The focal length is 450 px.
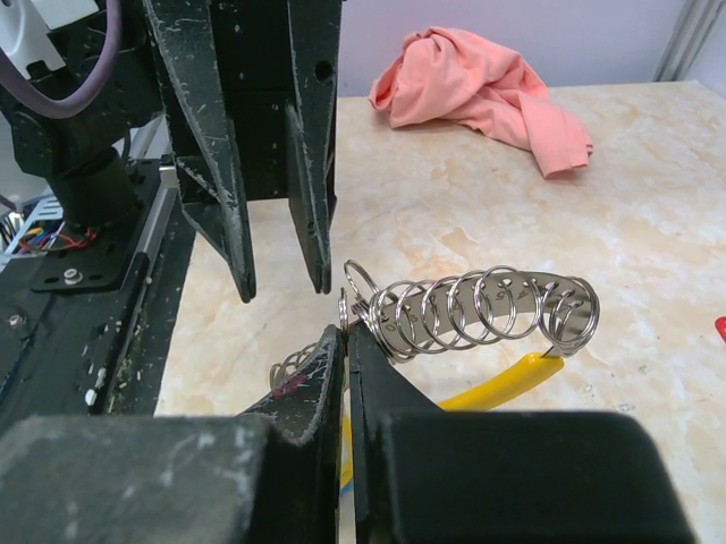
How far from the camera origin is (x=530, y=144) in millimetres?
503

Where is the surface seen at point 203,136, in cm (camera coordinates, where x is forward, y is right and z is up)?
(14.9, -5.4, 4.7)

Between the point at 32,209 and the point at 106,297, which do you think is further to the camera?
the point at 32,209

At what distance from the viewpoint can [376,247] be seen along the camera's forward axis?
0.405m

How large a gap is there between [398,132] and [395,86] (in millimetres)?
54

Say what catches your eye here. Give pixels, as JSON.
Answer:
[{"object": "keyring", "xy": [477, 306]}]

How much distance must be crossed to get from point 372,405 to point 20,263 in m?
0.425

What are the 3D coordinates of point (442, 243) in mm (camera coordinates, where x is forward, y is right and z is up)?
(408, 73, 30)

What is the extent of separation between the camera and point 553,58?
26.39 inches

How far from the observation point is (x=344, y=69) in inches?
25.19

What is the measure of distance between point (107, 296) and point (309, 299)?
16.6cm

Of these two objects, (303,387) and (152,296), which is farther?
(152,296)

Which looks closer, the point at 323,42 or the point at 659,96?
the point at 323,42

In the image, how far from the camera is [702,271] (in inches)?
14.98

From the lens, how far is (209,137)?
149 millimetres

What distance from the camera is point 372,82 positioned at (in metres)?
0.657

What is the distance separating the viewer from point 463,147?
0.530 metres

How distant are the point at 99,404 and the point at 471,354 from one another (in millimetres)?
261
